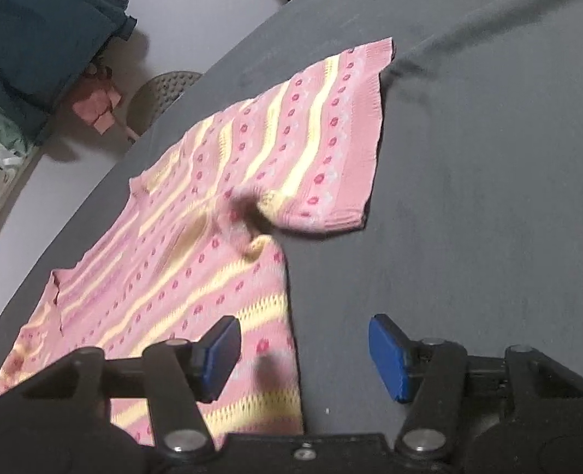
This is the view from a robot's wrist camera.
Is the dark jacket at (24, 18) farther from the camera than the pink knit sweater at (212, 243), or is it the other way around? dark jacket
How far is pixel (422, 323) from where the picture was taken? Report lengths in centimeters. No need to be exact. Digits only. 15
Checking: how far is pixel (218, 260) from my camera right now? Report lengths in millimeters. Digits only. 258
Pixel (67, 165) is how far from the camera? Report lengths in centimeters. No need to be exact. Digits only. 138
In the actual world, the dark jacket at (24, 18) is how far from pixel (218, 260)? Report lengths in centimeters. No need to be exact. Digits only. 131
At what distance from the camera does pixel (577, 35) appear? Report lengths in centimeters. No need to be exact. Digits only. 16
